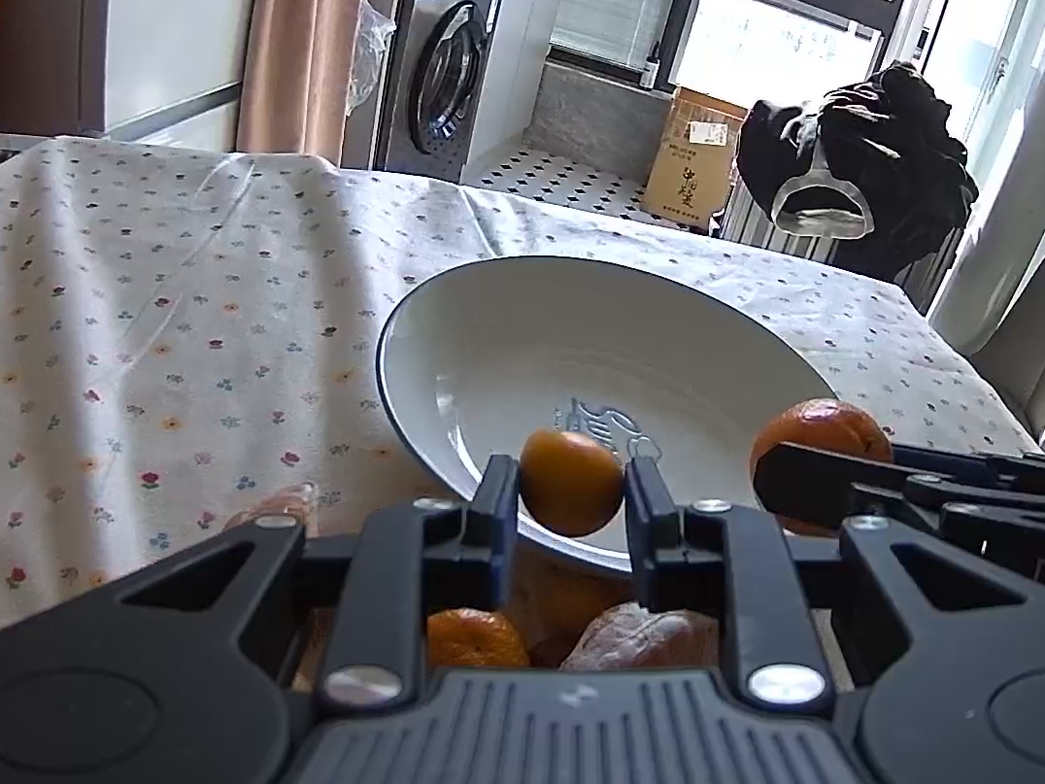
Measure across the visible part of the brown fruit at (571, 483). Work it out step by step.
Actual span ≈ 2.1 cm
Endpoints: (571, 432), (571, 536)
Span in pixels = 536 - 432 = 104 px
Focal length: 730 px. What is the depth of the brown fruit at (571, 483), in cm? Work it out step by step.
Distance = focal length · actual span / span in pixels = 730 · 2.1 / 104 = 14.7 cm
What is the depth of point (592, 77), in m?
2.688
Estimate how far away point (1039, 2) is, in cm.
120.7
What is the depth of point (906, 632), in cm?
6.4
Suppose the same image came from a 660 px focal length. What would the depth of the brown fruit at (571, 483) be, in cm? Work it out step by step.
Distance = focal length · actual span / span in pixels = 660 · 2.1 / 104 = 13.3 cm
